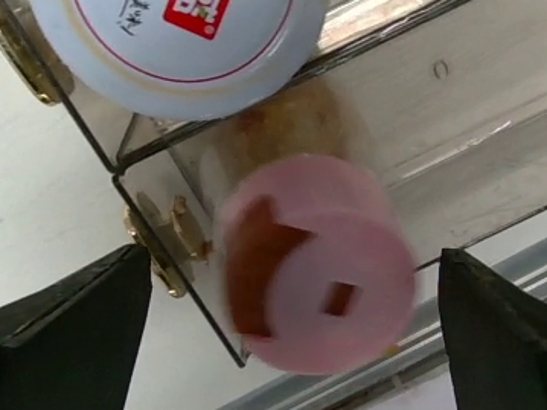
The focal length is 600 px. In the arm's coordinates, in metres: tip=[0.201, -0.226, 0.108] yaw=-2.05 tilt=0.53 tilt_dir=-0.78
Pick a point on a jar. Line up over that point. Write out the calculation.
Jar: at (316, 256)
Going straight down, the gripper lands at: (291, 260)
Gap right in the picture ≈ 0.004 m
Gap up in the picture ≈ 0.008 m
Picture right, in the arm's axes = (cos(yaw), sin(yaw)) = (cos(-2.05), sin(-2.05)) = (-0.461, -0.887)
Picture up, in the arm's axes = (-sin(yaw), cos(yaw)) = (0.887, -0.461)
Move = gap right × picture right + gap up × picture up = 0.004 × (-0.461, -0.887) + 0.008 × (0.887, -0.461) = (0.005, -0.007) m
Target = tip + move = (0.201, -0.226) + (0.005, -0.007) = (0.206, -0.233) m
Length of the move = √(0.005² + (-0.007)²) = 0.009 m
Lined up before moving (within 0.02 m)? 0.009 < 0.02, so yes
